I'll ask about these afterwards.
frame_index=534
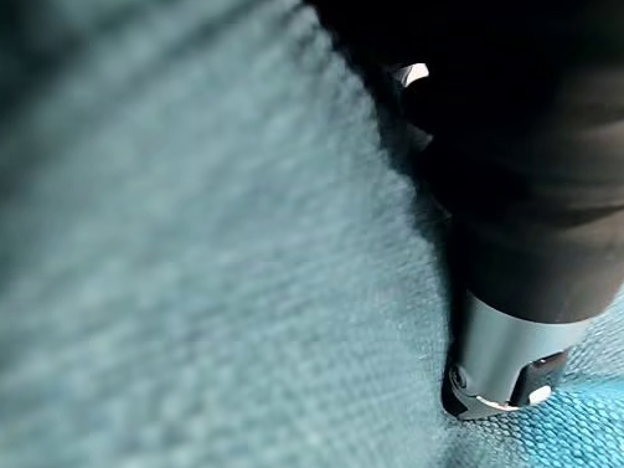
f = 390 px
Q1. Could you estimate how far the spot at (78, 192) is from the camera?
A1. 0.074 m

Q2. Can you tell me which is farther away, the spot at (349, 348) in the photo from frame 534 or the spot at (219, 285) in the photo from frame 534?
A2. the spot at (219, 285) in the photo from frame 534

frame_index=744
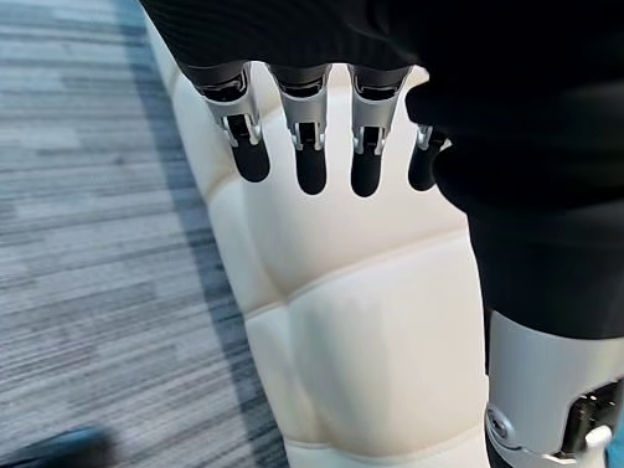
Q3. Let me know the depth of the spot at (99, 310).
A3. 0.567 m

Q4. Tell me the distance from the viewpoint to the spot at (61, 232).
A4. 0.581 m

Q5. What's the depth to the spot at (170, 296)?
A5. 0.614 m

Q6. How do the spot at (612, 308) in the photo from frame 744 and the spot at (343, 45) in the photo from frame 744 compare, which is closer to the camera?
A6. the spot at (612, 308) in the photo from frame 744

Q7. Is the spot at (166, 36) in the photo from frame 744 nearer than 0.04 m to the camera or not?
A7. no

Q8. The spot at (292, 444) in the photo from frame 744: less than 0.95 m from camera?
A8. yes

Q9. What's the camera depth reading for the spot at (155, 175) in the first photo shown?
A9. 0.087 m

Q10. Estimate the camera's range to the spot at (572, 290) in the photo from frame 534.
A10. 0.070 m

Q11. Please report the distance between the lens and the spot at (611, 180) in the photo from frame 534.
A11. 0.061 m

